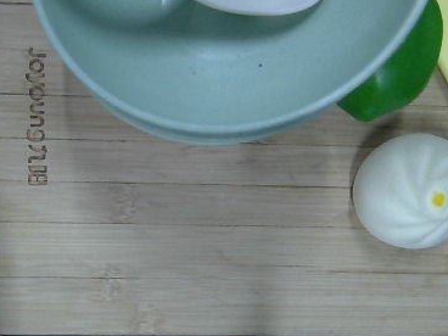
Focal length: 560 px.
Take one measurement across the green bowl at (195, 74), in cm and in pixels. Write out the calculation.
Real size: about 11.6 cm
Edges: (46, 32), (408, 32)
Size in the image = 408 - 46 = 362 px
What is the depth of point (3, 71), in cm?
28.9
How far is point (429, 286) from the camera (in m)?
0.317
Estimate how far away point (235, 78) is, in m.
0.231
